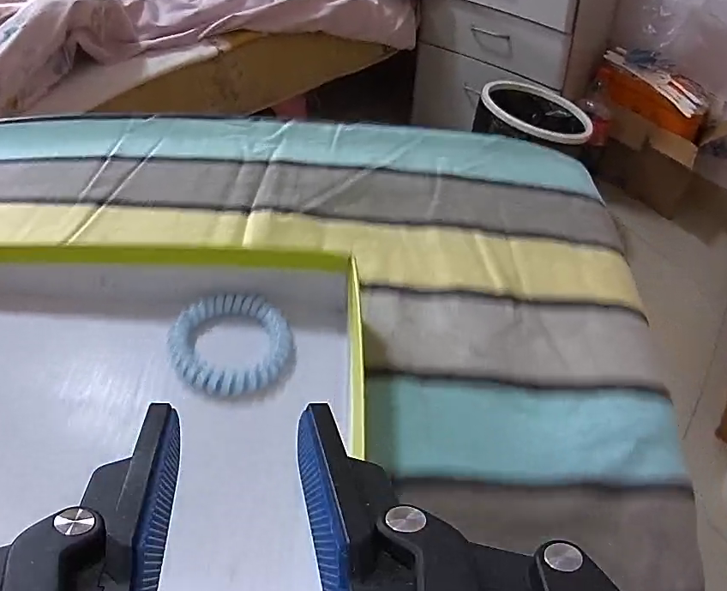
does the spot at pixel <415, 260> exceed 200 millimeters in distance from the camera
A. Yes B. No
A
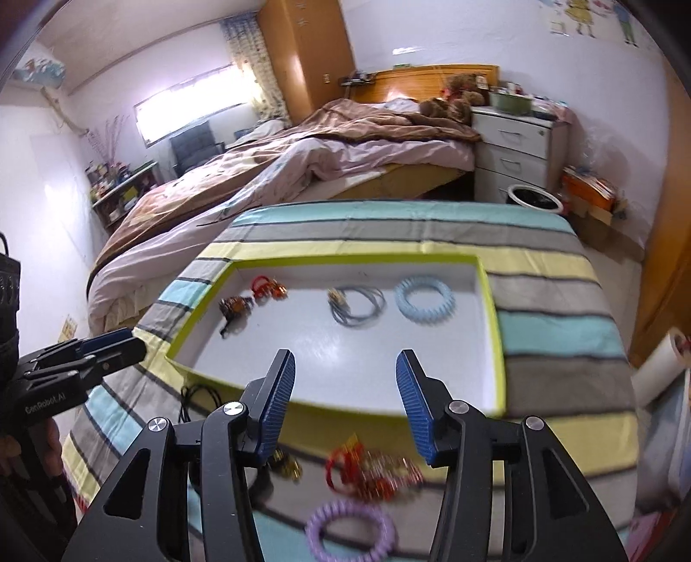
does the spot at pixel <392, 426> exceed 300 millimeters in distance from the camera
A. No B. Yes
A
